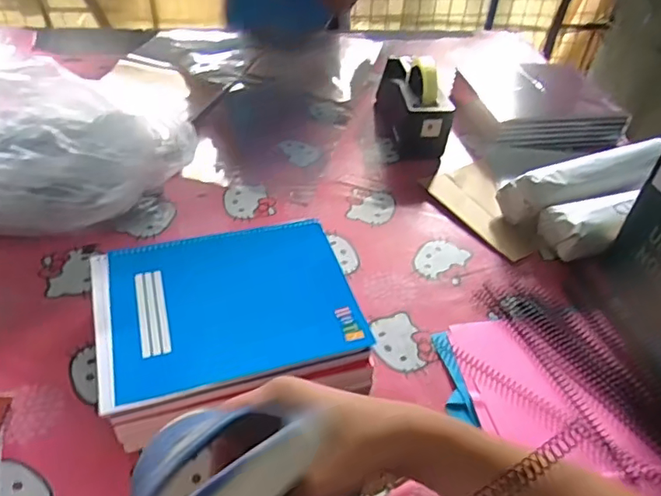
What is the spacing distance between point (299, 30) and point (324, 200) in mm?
564

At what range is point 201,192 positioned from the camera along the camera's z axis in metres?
0.79

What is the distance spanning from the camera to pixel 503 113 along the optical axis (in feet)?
4.88

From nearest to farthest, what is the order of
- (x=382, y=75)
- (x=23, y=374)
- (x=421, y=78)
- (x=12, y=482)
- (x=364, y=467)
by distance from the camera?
(x=364, y=467), (x=12, y=482), (x=23, y=374), (x=421, y=78), (x=382, y=75)

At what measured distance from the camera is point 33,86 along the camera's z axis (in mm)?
678

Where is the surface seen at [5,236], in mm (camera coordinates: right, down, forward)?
(-420, -15, 692)

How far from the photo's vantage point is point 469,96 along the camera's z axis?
1.03 metres

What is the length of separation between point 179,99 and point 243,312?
692 mm

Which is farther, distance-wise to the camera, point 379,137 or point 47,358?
point 379,137

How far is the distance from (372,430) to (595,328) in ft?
1.57

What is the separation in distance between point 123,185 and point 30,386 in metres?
0.27

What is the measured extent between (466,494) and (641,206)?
0.49 m

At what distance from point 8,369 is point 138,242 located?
217 millimetres

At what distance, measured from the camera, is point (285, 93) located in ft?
4.14

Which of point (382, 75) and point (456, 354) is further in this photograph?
point (382, 75)

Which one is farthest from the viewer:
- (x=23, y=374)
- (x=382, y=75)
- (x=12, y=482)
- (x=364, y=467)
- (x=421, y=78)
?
(x=382, y=75)

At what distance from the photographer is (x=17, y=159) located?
2.068 feet

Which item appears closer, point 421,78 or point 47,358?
point 47,358

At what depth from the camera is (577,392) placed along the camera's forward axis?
0.58 m

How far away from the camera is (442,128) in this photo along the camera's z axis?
872mm

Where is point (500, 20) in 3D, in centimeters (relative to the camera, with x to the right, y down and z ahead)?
(65.0, -87.0, 204.7)

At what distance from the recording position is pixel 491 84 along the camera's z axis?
1424 millimetres

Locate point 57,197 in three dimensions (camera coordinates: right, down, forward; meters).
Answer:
(-0.336, -0.063, 0.660)
